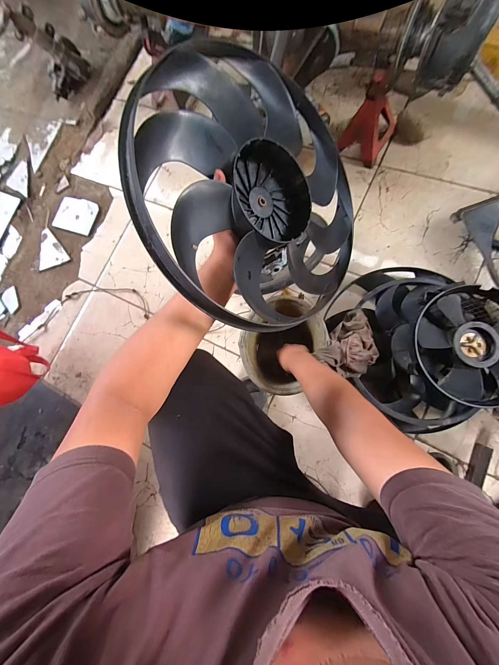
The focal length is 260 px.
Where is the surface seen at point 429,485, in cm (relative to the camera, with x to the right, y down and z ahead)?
(19.6, 16.7, 28.7)

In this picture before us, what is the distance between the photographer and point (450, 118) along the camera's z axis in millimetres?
871

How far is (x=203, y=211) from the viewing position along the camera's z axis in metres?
0.316

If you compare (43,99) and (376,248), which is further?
(43,99)

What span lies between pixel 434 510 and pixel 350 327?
19.06 inches

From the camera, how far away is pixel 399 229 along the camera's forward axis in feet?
2.794

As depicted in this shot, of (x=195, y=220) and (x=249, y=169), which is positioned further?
(x=249, y=169)

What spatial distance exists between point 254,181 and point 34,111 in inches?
53.67

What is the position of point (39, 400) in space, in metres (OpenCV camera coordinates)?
(-0.745, 0.242, 0.935)

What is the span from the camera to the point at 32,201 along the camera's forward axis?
1090mm

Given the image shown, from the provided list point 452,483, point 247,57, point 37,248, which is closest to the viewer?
point 452,483

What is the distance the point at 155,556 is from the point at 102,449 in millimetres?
111

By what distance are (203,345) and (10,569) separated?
28.31 inches

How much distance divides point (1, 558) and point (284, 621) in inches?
7.96

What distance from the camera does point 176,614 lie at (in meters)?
0.183

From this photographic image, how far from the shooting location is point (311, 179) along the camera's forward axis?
1.433ft

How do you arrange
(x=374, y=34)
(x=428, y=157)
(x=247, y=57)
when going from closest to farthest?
1. (x=247, y=57)
2. (x=374, y=34)
3. (x=428, y=157)

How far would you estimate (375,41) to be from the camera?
24.77 inches

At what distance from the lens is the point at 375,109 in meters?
0.769

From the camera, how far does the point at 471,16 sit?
51.8 cm

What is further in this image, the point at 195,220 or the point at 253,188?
the point at 253,188

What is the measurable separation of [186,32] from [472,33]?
39.46 inches

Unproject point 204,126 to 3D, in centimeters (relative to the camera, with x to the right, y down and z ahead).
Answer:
(-5.3, -24.4, 31.3)
